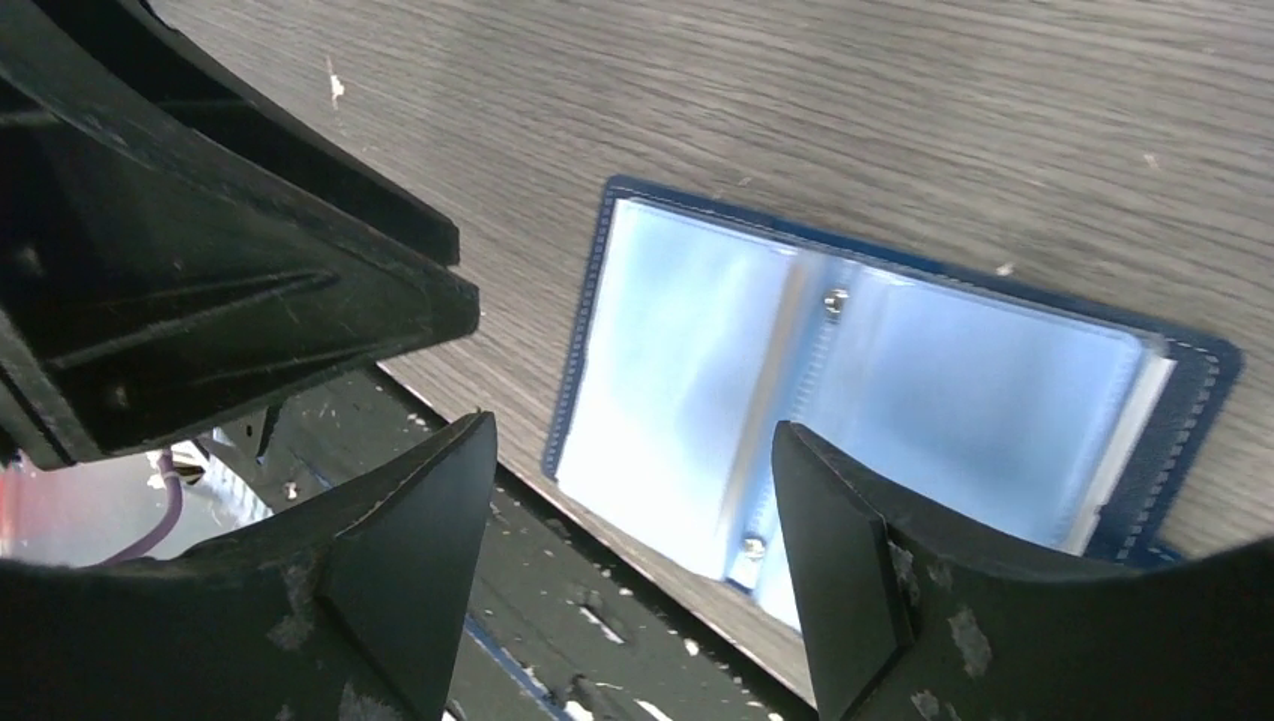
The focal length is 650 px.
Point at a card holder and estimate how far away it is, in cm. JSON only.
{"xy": [1019, 397], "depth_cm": 14.0}
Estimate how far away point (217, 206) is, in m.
0.117
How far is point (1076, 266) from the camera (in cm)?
14.0
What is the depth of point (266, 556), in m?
0.071
